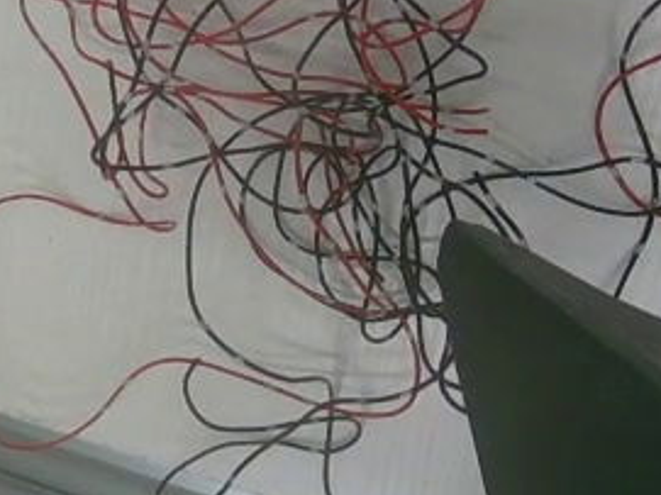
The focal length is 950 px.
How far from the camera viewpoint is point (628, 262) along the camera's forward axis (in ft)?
0.922

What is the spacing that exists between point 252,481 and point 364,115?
13.1 centimetres

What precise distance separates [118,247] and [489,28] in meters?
0.137

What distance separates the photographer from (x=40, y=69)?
0.301 m

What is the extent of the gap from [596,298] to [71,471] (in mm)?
270

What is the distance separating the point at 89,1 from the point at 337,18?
0.081m

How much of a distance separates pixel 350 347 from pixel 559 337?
0.646ft

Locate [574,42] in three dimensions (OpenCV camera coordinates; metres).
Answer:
(0.065, -0.056, 0.267)

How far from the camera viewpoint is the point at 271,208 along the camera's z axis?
29.7 cm

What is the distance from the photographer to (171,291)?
0.313 meters

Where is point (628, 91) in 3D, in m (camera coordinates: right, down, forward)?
(0.079, -0.043, 0.268)

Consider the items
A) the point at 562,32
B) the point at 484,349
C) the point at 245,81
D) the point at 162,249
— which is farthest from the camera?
the point at 162,249

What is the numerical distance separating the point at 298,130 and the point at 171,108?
0.136 feet

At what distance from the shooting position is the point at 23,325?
33.0cm

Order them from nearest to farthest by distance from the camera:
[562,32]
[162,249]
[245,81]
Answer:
[562,32] → [245,81] → [162,249]

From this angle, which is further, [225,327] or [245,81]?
[225,327]

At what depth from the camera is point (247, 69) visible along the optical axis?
0.939ft

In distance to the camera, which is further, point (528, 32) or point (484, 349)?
point (528, 32)

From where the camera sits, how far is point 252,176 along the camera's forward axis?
0.296 m

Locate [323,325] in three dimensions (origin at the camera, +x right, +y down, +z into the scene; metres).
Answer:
(-0.003, 0.024, 0.305)

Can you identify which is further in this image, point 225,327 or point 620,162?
point 225,327

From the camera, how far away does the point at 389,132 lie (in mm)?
282

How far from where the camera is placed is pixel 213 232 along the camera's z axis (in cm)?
30.5
